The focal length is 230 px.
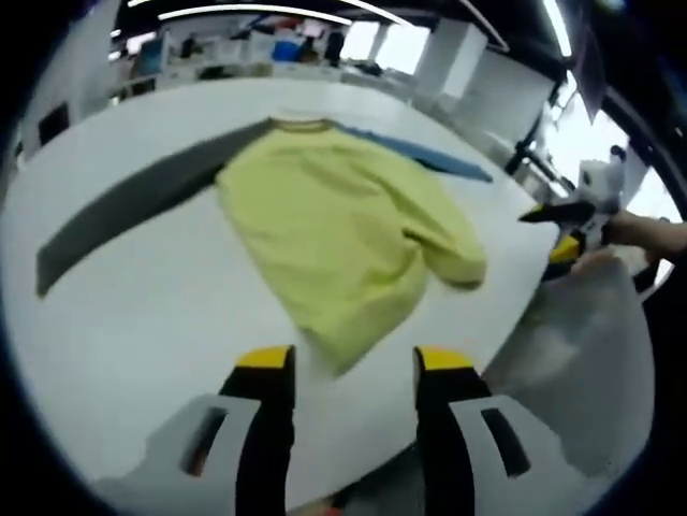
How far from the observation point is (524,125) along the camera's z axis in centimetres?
298.7

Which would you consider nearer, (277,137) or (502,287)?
(502,287)

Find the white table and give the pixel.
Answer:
(129, 311)

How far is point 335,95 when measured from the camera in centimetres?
69.6

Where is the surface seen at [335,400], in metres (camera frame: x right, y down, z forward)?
(-0.011, 0.095, 0.124)

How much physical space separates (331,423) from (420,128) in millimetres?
798

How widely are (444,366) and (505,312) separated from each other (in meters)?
0.196

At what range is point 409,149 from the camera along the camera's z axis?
0.445 meters

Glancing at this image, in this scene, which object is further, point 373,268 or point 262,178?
point 262,178

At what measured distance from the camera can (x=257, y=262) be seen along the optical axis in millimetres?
174

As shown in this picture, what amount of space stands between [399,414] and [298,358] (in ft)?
0.265

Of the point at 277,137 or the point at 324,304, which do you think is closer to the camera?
the point at 324,304

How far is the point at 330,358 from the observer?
142mm

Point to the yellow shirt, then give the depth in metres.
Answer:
(344,231), 0.225 metres

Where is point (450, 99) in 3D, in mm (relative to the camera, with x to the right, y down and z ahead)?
(1725, -2666, 3084)

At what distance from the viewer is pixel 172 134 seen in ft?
0.912

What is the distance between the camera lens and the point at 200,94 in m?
0.473

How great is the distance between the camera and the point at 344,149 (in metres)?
0.341

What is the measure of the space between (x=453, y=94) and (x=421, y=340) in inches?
185.12
